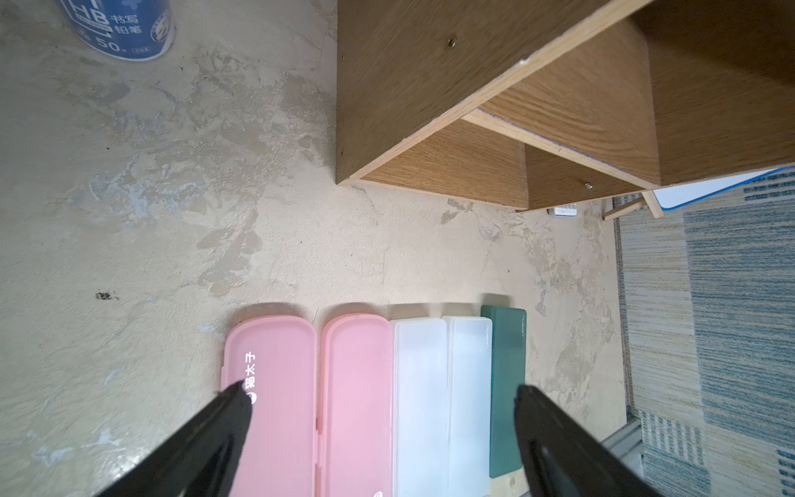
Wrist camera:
How far is the pink case at column 349, row 447 from where the picture was taken? Measure in inches. Digits only.
Answer: 10.2
How far is the dark green case at column 509, row 335 from where the picture was taken? Measure in inches. Digits only.
Answer: 15.2
Estimate how far the pink case at column 349, row 447 sits to the left or right of the gripper tips. Measure in inches. Digits only. Use signs: + is left.
Answer: +1.4
Need the left-right offset of the dark green case at column 509, row 335 wrt the fingertips. Measure in inches. Digits only. Positive means left.
Answer: -6.7
